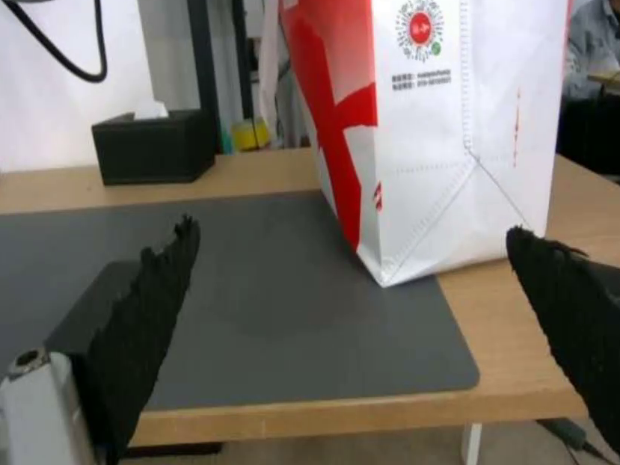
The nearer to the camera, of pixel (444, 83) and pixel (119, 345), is pixel (119, 345).
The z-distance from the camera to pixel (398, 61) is 13.6 inches.
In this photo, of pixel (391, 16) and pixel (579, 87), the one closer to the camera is pixel (391, 16).
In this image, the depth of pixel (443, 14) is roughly 13.4 inches.
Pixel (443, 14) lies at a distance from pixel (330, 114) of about 5.1 inches.
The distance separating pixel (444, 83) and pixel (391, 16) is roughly 2.8 inches.
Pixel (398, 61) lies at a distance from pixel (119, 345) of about 12.7 inches.
